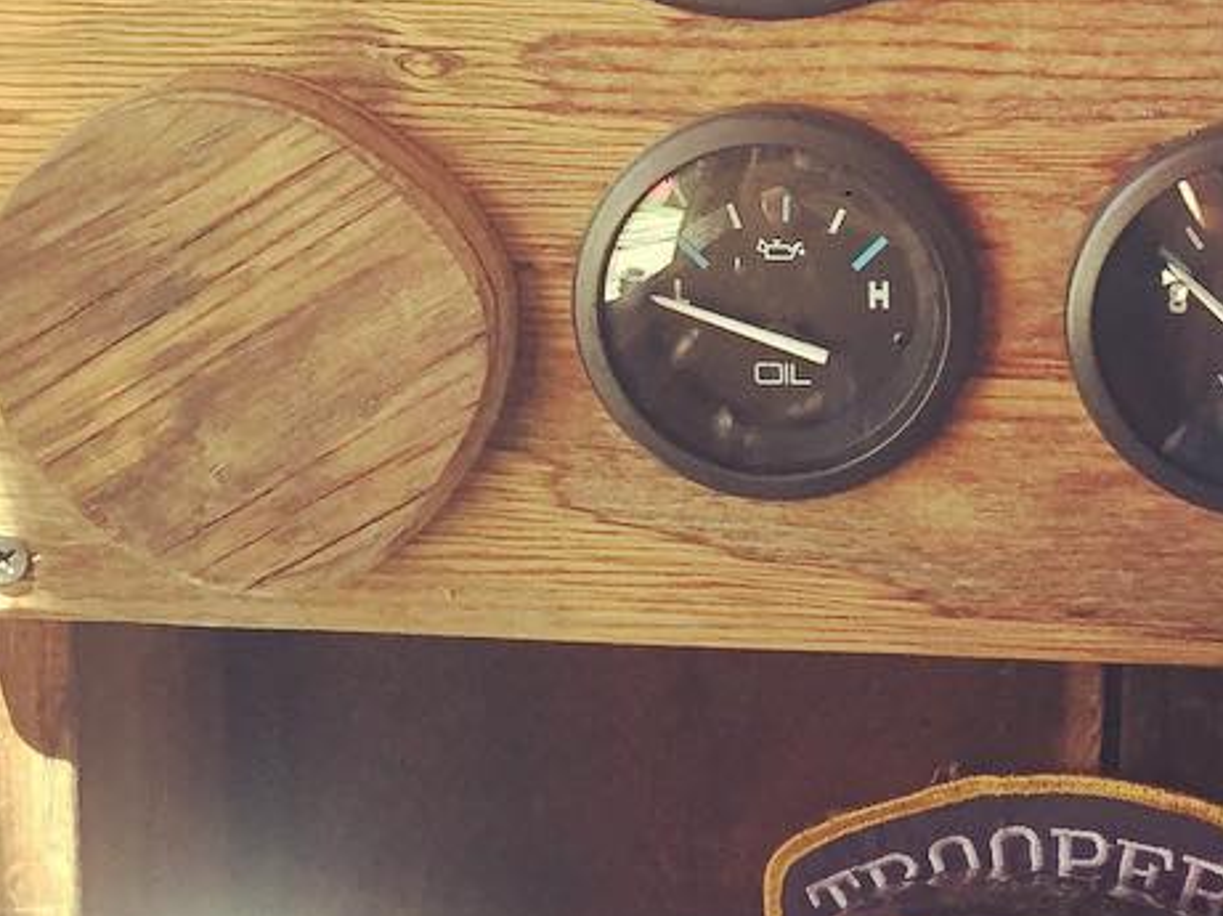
Input: Is the distance from the camera to the round wooden plug greater than the distance to pixel 542,856? True or false?
Output: False.
Input: How much distance separates the camera from pixel 807,232? Give it in centimetres.
Output: 52.3 cm.
Input: Compute the depth of pixel 91,723 in camera coordinates. Give it in centimetres.
Output: 56.5 cm.
Input: Where along the depth axis is pixel 638,62, counting from the camera? Give it in centimetres.
Output: 52.0 cm.
Input: Using depth, how far is the round wooden plug seen at 248,325 from pixel 638,62? Give it in centimetres.
Output: 7.1 cm.
Input: How far off is pixel 542,856 from pixel 91,723? Give it in centimetres.
Output: 9.9 cm.
